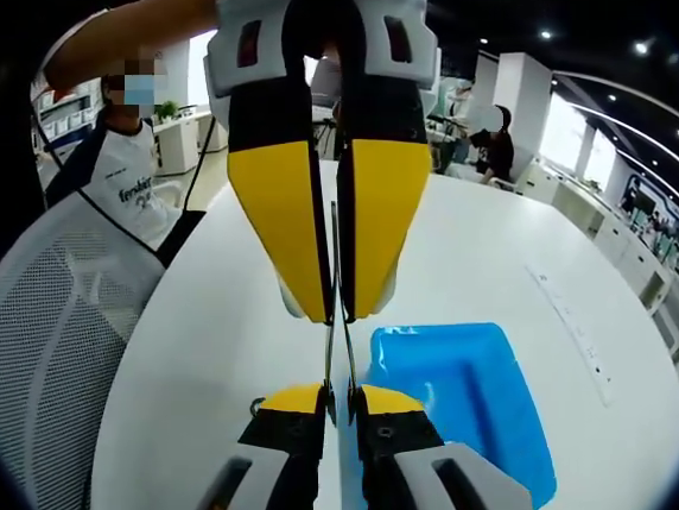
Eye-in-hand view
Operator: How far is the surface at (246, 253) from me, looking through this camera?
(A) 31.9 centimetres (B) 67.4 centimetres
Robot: (A) 31.9 centimetres
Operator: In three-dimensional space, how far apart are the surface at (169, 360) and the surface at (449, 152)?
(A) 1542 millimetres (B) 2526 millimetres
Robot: (B) 2526 millimetres
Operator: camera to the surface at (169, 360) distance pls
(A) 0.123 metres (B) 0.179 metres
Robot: (B) 0.179 metres
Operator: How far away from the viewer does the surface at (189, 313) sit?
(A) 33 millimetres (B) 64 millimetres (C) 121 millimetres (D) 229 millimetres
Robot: (D) 229 millimetres
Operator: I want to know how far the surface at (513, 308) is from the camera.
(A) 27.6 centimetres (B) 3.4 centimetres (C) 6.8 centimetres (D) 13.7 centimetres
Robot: (A) 27.6 centimetres
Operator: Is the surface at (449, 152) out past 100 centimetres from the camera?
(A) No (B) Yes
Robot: (B) Yes
